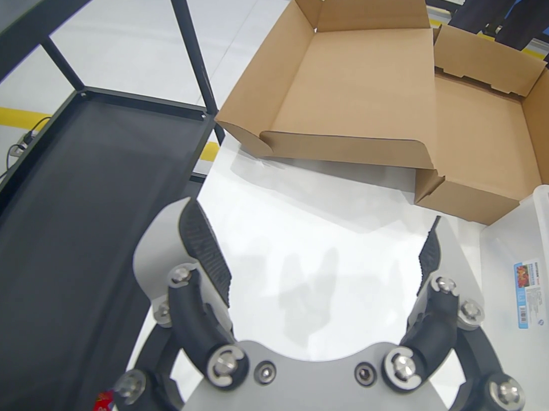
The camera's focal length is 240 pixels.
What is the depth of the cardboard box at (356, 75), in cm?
31.4
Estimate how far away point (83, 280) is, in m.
0.391
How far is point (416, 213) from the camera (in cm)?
29.7
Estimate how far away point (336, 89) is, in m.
0.340
